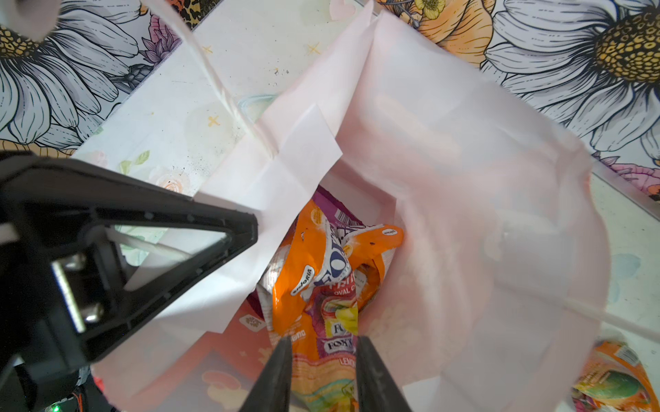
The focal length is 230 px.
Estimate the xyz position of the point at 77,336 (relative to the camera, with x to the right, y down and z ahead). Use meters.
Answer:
(-0.083, 0.037, 0.077)

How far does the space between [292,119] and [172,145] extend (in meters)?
0.391

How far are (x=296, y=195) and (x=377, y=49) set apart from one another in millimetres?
83

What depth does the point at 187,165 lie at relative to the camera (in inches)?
15.56

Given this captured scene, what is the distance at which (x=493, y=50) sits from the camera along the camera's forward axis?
1.236 feet

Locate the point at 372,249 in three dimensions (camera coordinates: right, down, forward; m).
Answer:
(0.047, 0.029, 0.223)

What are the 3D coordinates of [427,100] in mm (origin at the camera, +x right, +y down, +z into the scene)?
(58, -61, 127)

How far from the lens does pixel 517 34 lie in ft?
1.118

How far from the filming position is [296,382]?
14.1 centimetres

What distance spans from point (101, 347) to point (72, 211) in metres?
0.048

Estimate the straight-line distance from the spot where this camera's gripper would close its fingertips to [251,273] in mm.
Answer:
60

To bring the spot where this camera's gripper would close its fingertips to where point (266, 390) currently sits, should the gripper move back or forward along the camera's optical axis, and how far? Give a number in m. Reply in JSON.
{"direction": "back", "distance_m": 0.029}

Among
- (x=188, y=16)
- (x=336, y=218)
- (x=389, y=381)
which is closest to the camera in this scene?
(x=389, y=381)

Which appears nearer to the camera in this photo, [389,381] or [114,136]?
[389,381]

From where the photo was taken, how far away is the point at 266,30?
431 mm

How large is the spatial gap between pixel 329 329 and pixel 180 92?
18.17 inches

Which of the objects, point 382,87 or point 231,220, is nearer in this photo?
point 231,220

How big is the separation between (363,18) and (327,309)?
173 mm

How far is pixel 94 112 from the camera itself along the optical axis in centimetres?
44.3

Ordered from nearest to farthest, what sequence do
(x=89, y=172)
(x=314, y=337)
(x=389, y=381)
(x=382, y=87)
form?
(x=389, y=381)
(x=89, y=172)
(x=382, y=87)
(x=314, y=337)

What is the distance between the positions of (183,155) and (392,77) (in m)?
0.390

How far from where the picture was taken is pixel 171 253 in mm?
104

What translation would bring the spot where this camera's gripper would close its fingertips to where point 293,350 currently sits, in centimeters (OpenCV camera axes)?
(-1.8, 2.7, 5.0)

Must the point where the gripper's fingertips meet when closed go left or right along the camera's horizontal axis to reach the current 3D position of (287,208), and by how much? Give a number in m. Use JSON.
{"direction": "left", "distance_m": 0.019}

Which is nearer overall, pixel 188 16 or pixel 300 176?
pixel 300 176

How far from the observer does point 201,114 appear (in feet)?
1.341

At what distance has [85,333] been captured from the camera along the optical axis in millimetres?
79
